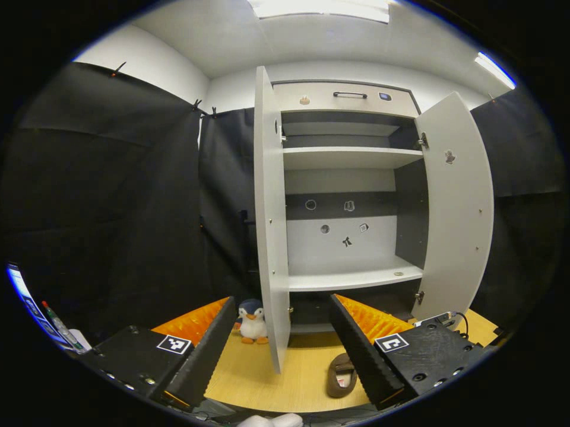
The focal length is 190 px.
1. camera to the point at (330,262) distance pls
Use inches. Leave out the unit.
28.9
2. From the camera's point of view, is the point at (192,346) more than 6 in away? Answer yes or no.
No
3. How much farther from the viewer is the point at (234,195) than the point at (329,185) in inches? Leave out the unit.
17.9
4. So how far away from us is the point at (160,152) in this picture in inches? Leave out the unit.
32.8
